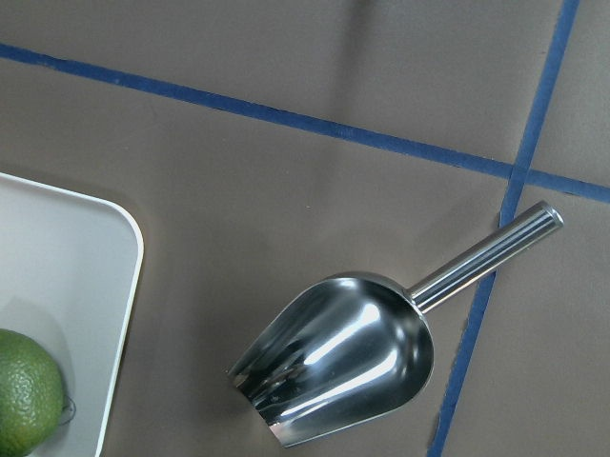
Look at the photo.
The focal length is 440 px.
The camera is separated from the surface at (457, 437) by 12.6 inches.
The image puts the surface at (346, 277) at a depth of 10.8 inches.
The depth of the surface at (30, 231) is 12.9 inches.
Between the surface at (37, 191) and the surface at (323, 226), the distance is 8.4 inches.
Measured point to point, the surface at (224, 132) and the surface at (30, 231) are 6.5 inches apart.
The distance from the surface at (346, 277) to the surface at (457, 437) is 6.1 inches.
